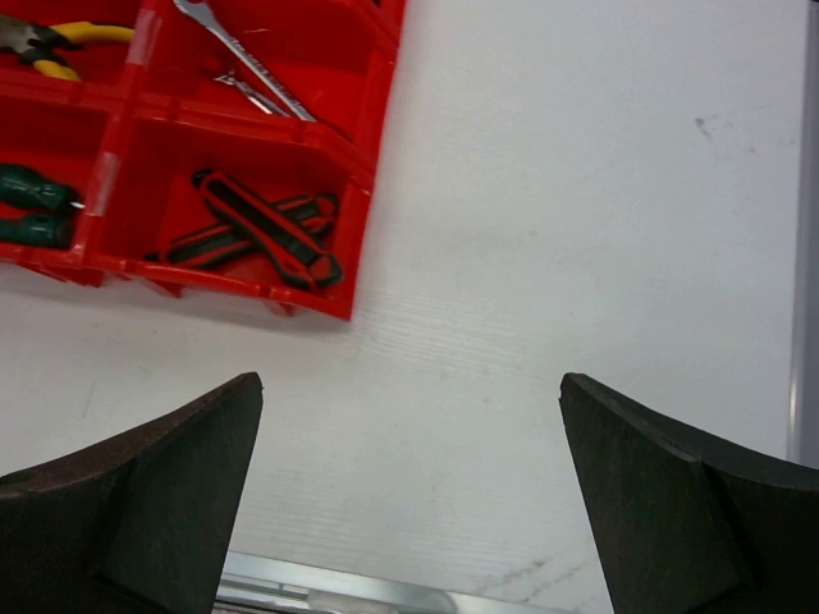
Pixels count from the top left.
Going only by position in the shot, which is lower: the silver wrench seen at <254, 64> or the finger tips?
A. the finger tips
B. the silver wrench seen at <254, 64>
A.
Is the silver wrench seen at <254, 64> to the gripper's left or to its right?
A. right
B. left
B.
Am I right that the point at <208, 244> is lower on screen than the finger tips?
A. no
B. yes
A.
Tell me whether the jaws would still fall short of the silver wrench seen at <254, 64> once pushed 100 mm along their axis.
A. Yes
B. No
A.
